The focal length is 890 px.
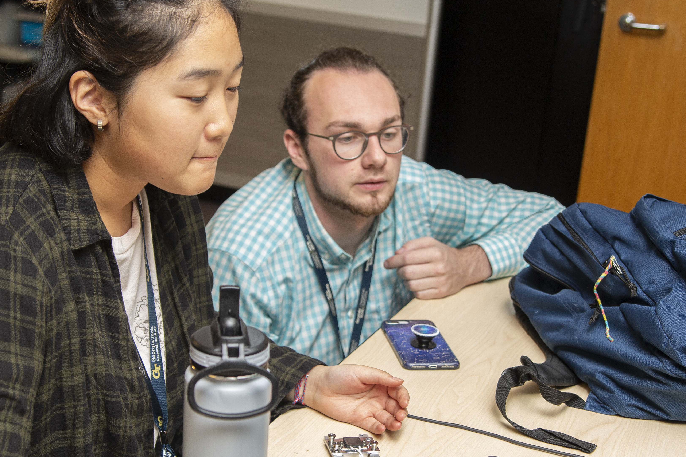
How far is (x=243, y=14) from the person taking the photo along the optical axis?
1.19m

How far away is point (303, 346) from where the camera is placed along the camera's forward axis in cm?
165

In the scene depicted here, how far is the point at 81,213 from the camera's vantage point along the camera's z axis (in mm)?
1033

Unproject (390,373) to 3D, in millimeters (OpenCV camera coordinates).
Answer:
(69, 211, 1280)

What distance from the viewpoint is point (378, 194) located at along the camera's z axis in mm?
1705

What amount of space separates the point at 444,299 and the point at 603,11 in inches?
78.9

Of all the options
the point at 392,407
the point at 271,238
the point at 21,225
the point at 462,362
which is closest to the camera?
the point at 21,225

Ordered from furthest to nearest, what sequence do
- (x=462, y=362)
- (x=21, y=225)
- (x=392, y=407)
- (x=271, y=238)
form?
(x=271, y=238), (x=462, y=362), (x=392, y=407), (x=21, y=225)

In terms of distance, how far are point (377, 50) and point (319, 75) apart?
5.98ft

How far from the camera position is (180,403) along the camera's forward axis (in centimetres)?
122

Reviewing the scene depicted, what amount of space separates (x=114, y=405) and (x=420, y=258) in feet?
2.29

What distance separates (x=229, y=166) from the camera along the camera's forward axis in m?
4.01

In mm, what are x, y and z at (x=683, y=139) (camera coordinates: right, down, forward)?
(1190, -311, 3098)

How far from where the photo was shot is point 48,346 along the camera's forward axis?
0.97 m

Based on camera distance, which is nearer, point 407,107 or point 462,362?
point 462,362

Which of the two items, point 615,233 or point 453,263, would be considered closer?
point 615,233

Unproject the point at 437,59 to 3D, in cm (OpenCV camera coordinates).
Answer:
(38, -67, 357)

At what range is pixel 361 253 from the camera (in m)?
1.73

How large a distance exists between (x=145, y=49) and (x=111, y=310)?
12.1 inches

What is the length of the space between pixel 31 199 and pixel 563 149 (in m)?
2.72

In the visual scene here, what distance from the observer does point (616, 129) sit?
319 centimetres

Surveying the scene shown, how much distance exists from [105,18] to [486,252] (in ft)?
2.94

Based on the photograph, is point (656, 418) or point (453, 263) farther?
point (453, 263)
